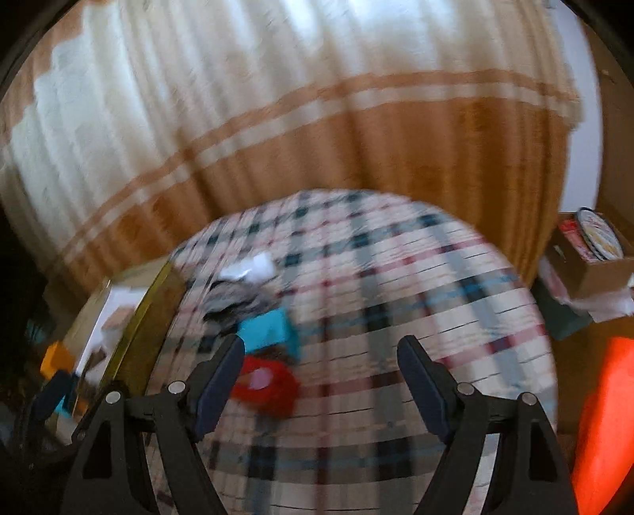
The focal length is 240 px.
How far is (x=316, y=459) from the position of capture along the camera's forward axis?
11.6cm

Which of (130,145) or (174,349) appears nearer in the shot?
(174,349)

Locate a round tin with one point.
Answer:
[594, 249]

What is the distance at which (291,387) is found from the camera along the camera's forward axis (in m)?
0.15

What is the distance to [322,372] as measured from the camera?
16.5cm

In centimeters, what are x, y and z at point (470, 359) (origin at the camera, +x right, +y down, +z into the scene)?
(9.7, 5.5, 12.8)

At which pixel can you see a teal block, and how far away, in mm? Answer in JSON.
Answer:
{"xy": [264, 329], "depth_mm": 172}

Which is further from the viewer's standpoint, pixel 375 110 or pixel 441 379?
pixel 375 110

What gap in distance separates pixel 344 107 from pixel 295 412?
0.47 meters

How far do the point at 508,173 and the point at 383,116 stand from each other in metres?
0.31

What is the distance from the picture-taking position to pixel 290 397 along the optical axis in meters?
0.14

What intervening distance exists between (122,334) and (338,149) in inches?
16.38

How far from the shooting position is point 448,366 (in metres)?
0.13

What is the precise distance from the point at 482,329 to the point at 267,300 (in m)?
0.17

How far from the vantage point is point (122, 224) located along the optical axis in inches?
20.99

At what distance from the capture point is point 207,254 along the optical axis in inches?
14.56

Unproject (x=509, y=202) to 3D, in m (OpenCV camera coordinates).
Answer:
(0.443, -0.166, 0.424)

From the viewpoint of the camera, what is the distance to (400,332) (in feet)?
0.55

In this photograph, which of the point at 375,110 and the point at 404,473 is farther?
the point at 375,110
